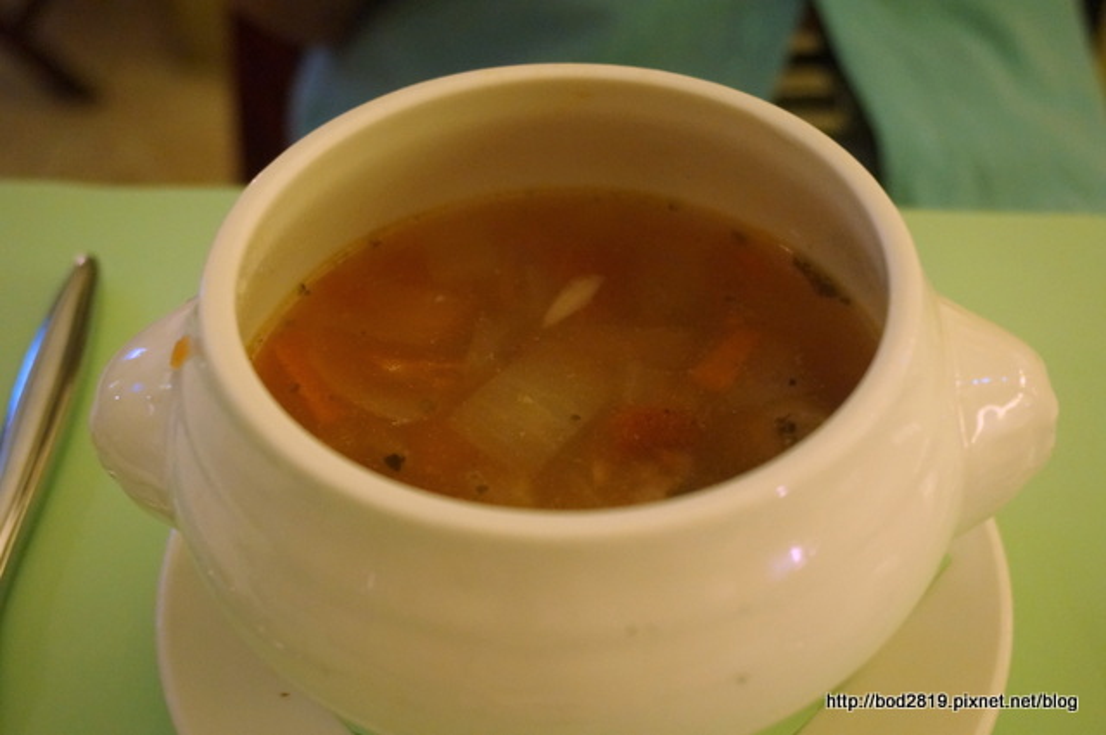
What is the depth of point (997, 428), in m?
0.239
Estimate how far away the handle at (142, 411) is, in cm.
24.8
